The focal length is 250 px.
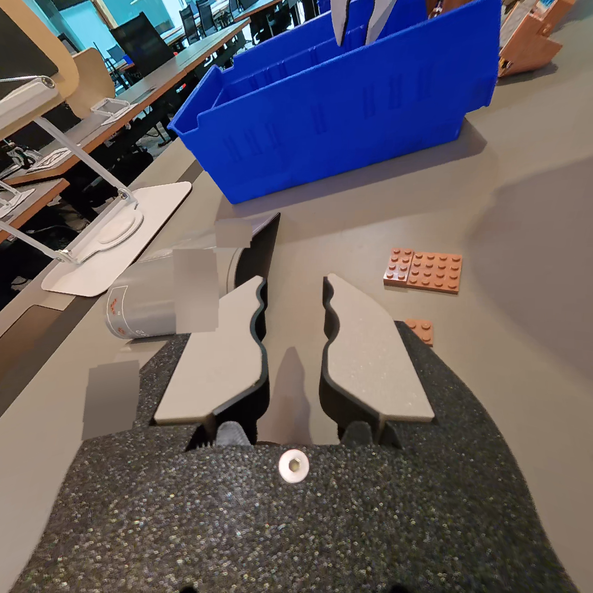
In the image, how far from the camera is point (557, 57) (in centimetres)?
28.2

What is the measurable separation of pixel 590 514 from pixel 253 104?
32.7 cm

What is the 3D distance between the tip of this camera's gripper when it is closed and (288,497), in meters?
0.11

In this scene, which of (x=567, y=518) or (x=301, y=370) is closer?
(x=567, y=518)

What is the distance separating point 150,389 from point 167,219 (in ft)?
1.14

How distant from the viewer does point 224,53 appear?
2.20 meters

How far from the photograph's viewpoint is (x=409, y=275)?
18.2 centimetres

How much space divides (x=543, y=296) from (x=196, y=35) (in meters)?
6.38

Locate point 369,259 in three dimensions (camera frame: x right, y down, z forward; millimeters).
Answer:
(61, -31, 206)

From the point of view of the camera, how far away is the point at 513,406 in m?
0.13

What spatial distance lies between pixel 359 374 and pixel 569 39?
50.0 centimetres

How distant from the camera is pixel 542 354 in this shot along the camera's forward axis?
0.439 ft

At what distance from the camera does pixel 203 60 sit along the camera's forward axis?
200.3cm

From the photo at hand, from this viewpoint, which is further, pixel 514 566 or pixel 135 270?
pixel 135 270

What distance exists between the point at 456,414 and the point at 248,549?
0.05m

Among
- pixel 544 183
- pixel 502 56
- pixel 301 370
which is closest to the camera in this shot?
pixel 301 370

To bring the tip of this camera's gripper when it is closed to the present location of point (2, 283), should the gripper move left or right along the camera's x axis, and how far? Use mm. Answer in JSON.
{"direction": "left", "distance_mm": 1690}

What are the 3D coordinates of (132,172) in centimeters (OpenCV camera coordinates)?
(-120.8, -91.4, 183.5)

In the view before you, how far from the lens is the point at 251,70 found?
1.185ft

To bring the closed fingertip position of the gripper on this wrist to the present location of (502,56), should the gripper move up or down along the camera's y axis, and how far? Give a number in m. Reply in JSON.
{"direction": "up", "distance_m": 0.252}

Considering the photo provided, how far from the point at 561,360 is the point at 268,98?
27.9 centimetres

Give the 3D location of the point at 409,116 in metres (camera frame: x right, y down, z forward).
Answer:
(0.106, -0.169, 0.234)

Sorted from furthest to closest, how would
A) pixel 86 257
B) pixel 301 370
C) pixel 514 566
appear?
1. pixel 86 257
2. pixel 301 370
3. pixel 514 566

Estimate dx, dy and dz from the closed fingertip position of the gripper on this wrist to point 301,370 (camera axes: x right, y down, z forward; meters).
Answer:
(0.004, 0.060, 0.026)

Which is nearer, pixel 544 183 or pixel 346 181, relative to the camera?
pixel 544 183

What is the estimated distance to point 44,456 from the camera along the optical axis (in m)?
0.20

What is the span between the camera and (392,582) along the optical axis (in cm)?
3.7
